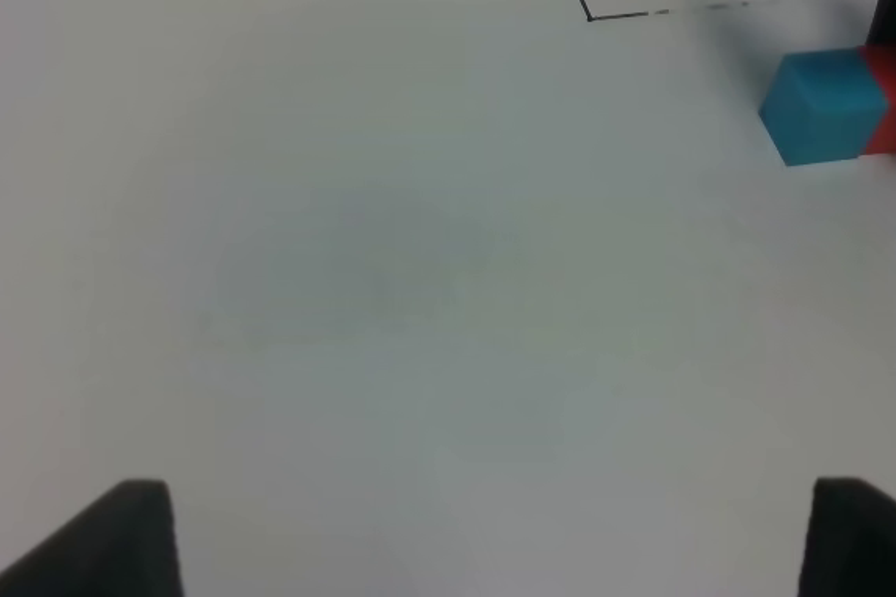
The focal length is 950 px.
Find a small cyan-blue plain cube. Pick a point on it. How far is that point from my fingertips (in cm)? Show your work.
Where the fingertips would meet: at (500, 510), depth ≈ 12.4 cm
Small cyan-blue plain cube: at (826, 107), depth ≈ 44.2 cm
Ahead = object depth − fingertip depth = 44.2 − 12.4 = 31.8 cm
Right of the fingertips ≈ 15.9 cm
Down from the fingertips ≈ -10.9 cm
Total distance = √(ahead² + right² + down²) = √(31.8² + 15.9² + (-10.9)²) = 37.2 cm
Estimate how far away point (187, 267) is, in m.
0.396
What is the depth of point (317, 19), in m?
0.490
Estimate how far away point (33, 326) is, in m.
0.372
